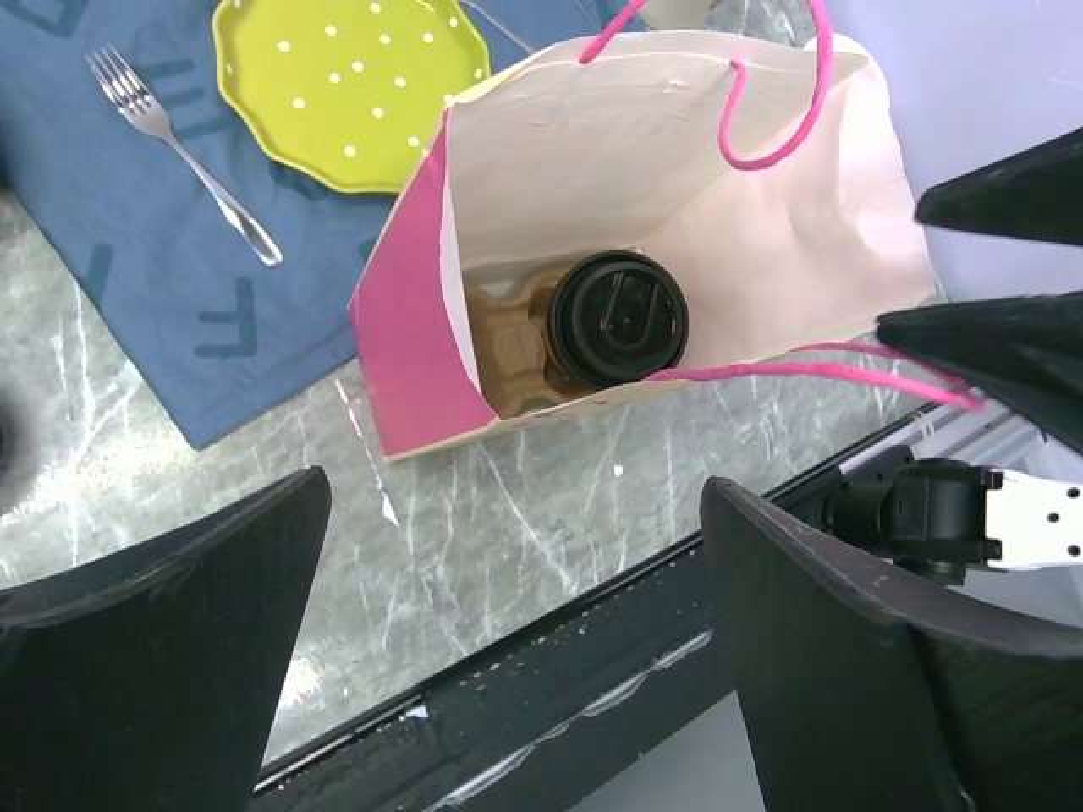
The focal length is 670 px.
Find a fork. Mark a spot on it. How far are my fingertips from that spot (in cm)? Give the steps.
Where the fingertips would meet: at (512, 489), depth ≈ 14.9 cm
Fork: at (151, 117), depth ≈ 43.1 cm
Forward = object depth − fingertip depth = 43.1 − 14.9 = 28.2 cm
Right of the fingertips ≈ -24.9 cm
Down from the fingertips ≈ -21.0 cm
Distance = √(forward² + right² + down²) = √(28.2² + (-24.9)² + (-21.0)²) = 43.1 cm
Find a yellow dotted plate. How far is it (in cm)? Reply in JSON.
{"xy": [347, 76], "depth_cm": 47.9}
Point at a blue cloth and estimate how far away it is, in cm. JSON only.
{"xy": [102, 254], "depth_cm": 40.7}
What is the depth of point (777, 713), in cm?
10.2
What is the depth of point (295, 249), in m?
0.455
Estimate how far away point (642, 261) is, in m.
0.400
